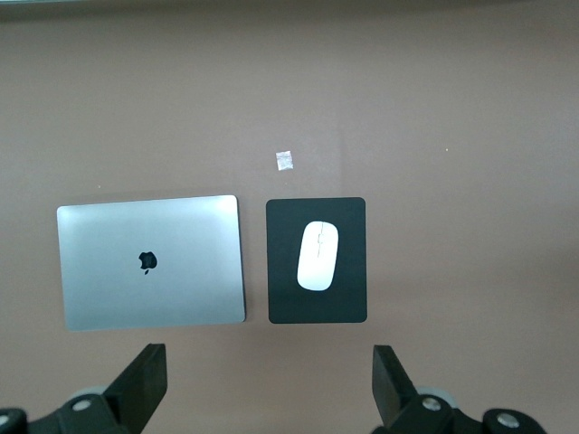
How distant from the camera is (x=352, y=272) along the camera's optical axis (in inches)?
22.74

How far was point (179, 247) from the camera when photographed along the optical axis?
572 millimetres

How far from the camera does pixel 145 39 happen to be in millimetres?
575

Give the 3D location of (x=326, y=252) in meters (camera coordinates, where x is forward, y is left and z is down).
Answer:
(0.566, -0.054, 0.051)

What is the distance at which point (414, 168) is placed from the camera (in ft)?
1.870

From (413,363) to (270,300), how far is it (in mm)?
259

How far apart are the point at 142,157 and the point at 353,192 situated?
0.354m

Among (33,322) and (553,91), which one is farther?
(33,322)

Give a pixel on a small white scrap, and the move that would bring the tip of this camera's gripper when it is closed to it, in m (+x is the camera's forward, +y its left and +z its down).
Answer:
[283, 161], offset (0.411, 0.004, -0.160)

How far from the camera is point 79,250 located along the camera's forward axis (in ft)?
1.897

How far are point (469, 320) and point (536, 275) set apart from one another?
0.133 meters

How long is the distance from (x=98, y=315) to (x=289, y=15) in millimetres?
588

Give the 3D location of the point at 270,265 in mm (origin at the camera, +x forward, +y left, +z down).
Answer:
(581, 37, 73)

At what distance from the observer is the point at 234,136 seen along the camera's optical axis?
0.576 meters

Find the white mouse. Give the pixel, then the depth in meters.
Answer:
[318,257], 0.563 meters

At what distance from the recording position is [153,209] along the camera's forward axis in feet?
1.876

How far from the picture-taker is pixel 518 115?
562mm

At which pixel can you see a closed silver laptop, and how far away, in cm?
[150, 263], 57.4 cm
